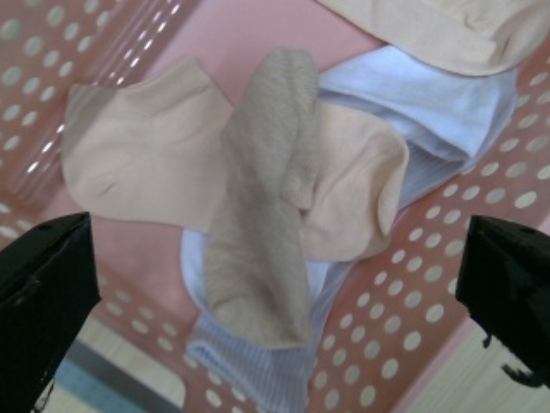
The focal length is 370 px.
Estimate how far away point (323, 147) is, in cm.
18.6
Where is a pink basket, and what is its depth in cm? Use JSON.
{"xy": [504, 183], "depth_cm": 17.2}
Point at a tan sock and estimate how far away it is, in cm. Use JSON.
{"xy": [265, 224], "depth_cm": 16.3}
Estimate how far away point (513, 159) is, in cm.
17.7
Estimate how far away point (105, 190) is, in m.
0.206
